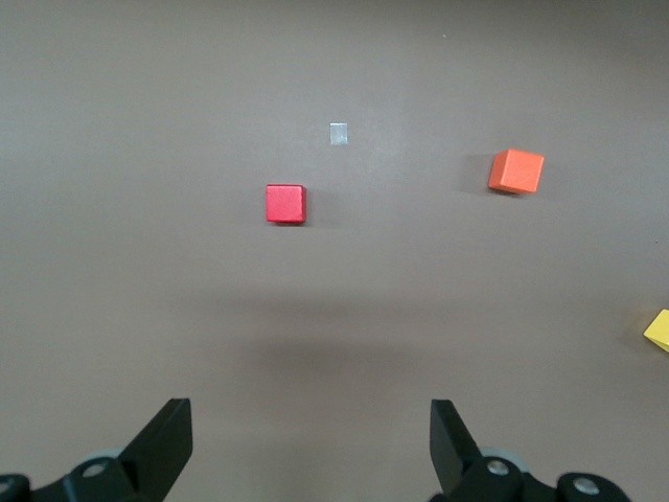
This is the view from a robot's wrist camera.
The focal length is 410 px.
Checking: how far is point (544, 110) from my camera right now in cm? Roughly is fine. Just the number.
56

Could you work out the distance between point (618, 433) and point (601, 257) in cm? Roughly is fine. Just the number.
28

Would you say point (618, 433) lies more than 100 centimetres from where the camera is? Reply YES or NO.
NO.

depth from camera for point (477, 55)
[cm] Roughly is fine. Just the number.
55

